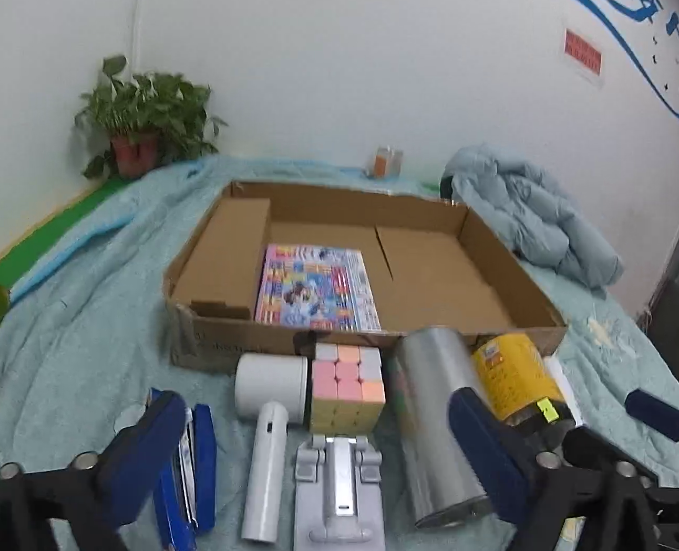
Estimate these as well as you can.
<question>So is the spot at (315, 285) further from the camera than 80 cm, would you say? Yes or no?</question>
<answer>No</answer>
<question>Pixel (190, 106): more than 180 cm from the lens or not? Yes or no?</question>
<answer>No</answer>
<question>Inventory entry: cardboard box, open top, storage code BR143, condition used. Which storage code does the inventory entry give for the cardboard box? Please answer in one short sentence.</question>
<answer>The storage code for the cardboard box is BR143.</answer>
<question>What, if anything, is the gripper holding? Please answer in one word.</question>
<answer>Nothing</answer>
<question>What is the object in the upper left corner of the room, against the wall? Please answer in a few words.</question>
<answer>A potted leafy plant</answer>
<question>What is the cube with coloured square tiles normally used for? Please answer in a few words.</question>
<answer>Solving as a puzzle</answer>
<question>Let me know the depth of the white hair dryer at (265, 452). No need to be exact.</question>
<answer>23 cm</answer>
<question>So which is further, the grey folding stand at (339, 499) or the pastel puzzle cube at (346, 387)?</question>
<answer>The pastel puzzle cube</answer>
